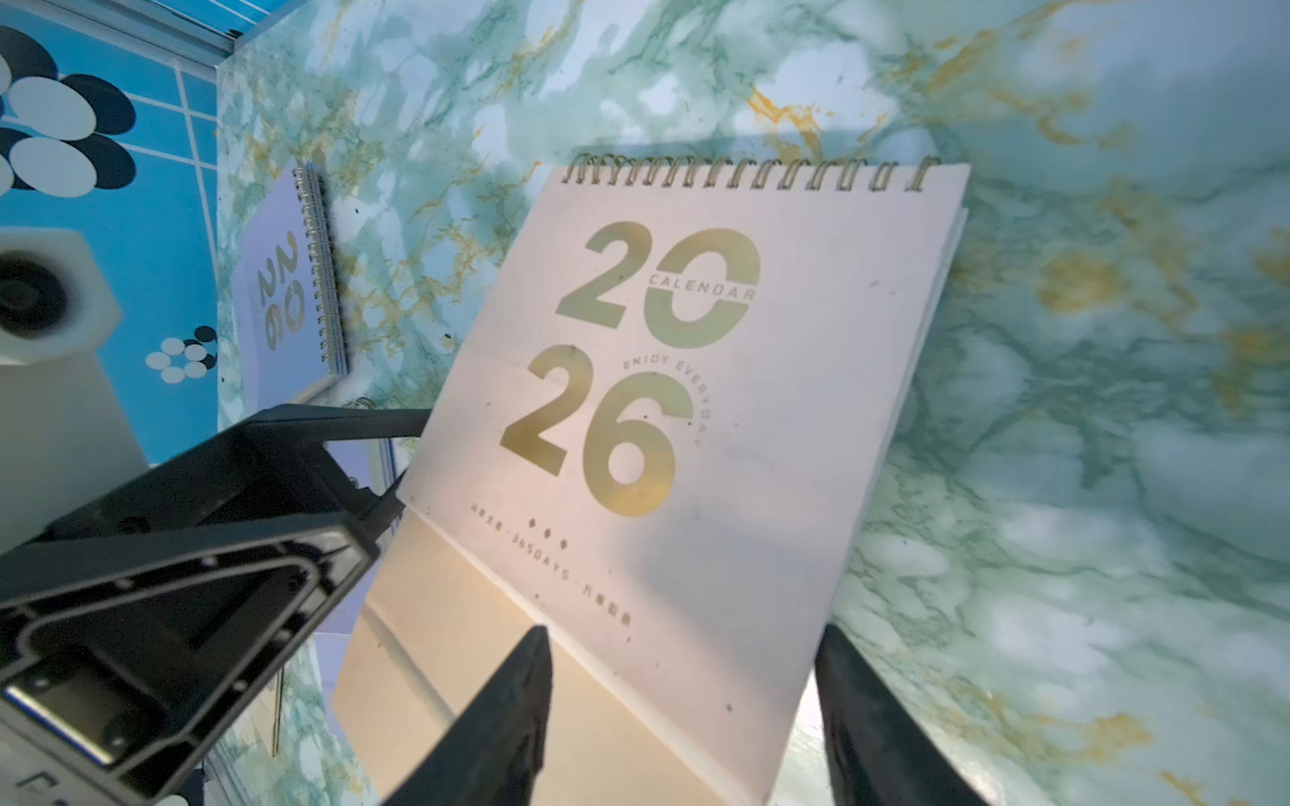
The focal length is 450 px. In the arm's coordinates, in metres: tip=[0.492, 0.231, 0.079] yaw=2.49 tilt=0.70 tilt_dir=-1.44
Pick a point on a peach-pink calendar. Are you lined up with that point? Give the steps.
Peach-pink calendar: at (697, 418)
Where the gripper would land if it went straight down: (683, 641)
Offset right in the image ≈ -0.004 m
Offset up in the image ≈ 0.045 m
Image right, in the arm's axes = (cos(yaw), sin(yaw)) = (cos(2.49), sin(2.49)) = (-0.795, 0.606)
Image up, in the arm's axes = (-sin(yaw), cos(yaw)) = (-0.606, -0.795)
Move = offset right × image right + offset up × image up = -0.004 × (-0.795, 0.606) + 0.045 × (-0.606, -0.795) = (-0.024, -0.038) m
Target = tip + move = (0.492, 0.231) + (-0.024, -0.038) = (0.468, 0.193) m
Distance to move = √((-0.024)² + (-0.038)²) = 0.045 m
Lined up (within 0.02 m)? 0.045 ≥ 0.02, so no
